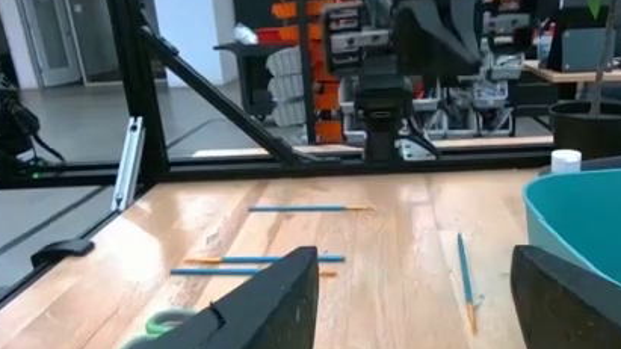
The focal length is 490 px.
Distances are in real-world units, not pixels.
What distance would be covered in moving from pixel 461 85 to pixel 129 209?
6.176 ft

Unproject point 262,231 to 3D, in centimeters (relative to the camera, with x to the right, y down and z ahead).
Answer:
(-5.5, 6.8, 58.4)

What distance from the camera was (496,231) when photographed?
0.524 m

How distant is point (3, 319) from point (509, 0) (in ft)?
1.721

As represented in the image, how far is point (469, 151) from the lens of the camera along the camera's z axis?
2.516ft

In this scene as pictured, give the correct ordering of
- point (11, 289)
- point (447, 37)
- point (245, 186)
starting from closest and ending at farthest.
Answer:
point (447, 37) < point (11, 289) < point (245, 186)

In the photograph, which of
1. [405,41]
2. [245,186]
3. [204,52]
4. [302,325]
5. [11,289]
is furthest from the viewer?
[204,52]

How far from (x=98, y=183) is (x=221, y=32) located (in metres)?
4.554

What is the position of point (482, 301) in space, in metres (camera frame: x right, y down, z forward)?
(0.148, 0.109, 0.404)

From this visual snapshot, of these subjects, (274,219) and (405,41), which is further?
(274,219)

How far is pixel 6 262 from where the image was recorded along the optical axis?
96.75 inches

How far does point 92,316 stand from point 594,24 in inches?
88.62

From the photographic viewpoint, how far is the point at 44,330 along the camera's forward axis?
435mm

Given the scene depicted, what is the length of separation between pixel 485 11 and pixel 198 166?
52.5 centimetres

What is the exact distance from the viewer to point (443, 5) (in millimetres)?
376

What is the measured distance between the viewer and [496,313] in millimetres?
386

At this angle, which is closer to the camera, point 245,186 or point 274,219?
point 274,219

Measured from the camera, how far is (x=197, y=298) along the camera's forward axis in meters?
0.459

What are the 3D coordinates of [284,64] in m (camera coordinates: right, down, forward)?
(-0.137, -0.624, 2.818)

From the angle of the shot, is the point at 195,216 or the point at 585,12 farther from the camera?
the point at 585,12

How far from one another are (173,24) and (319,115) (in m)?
2.998

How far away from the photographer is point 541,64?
2240mm

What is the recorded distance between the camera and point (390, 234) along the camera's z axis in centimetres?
54.2
